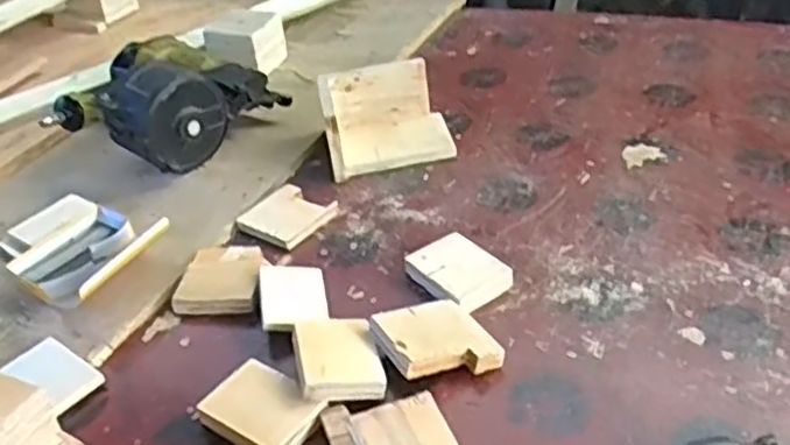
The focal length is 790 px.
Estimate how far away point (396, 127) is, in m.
0.971
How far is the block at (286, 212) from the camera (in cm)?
91.9
